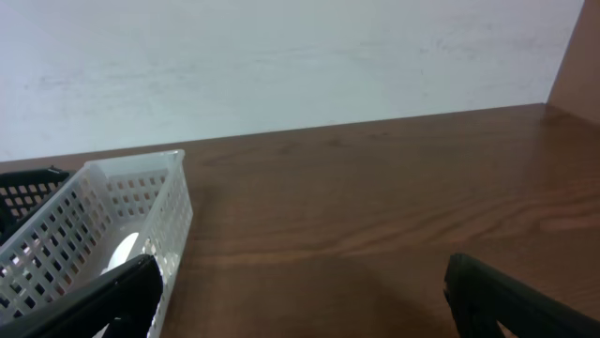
The white basket at column 103, row 221 or the white wall at column 282, row 56, which one's closer?
Answer:
white basket
Camera distance of point column 284, row 30, in mm? No need to be exact.
Answer:
515
Now find how far the white wall at column 282, row 56 is from the white basket at column 103, row 221. (Unit: mm) No need to be exact.
Answer:
378
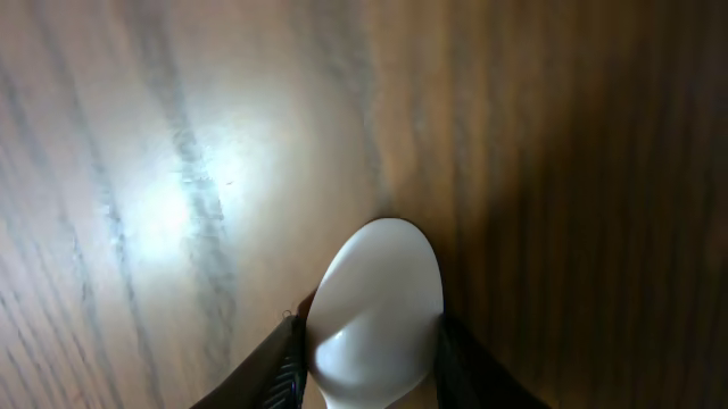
Camera distance of the white spoon at column 375, row 301, in mm? No need to be exact.
Answer:
84
Now find how far the white spoon at column 375, row 301 is from point column 600, row 33. (Unit: mm) No need to be exact.
Answer:
74
